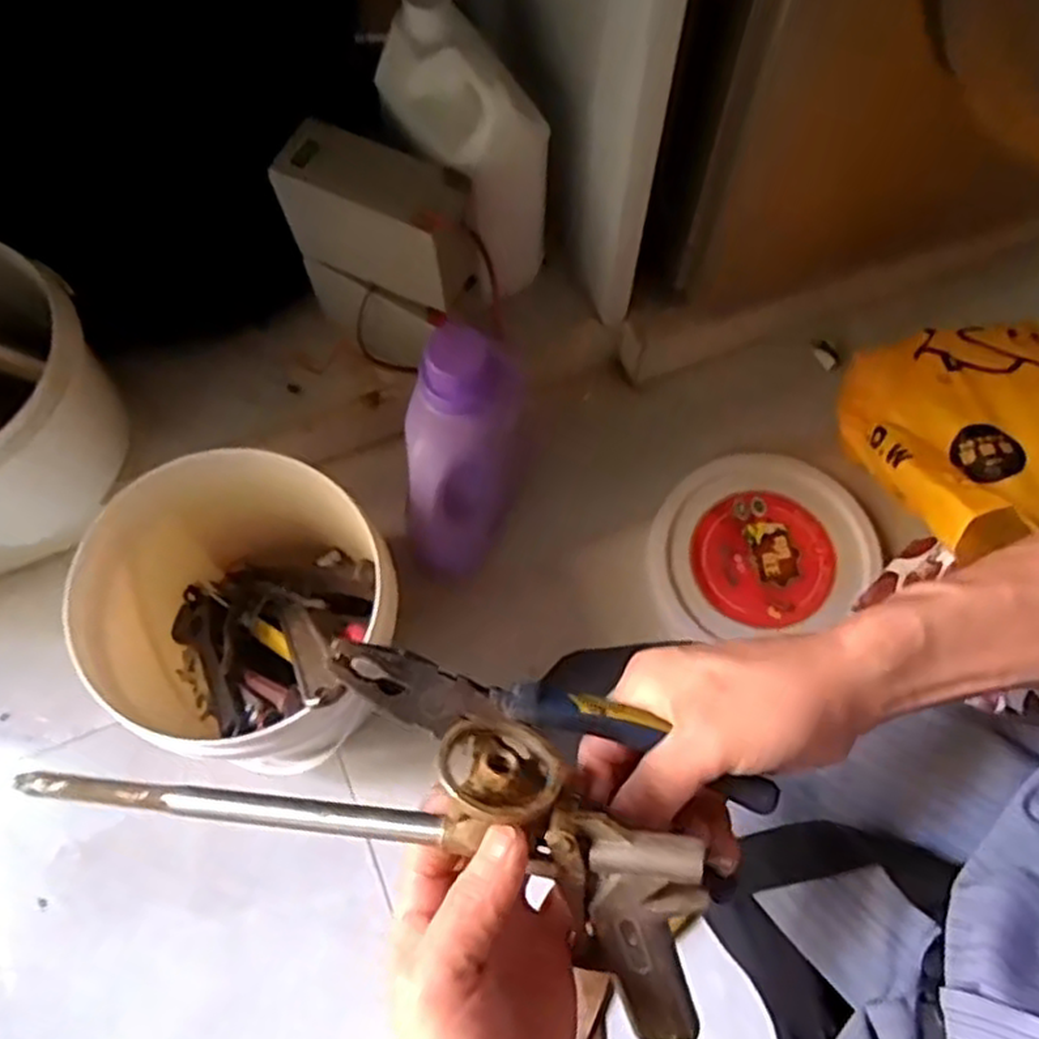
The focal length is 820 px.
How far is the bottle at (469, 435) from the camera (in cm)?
68.2
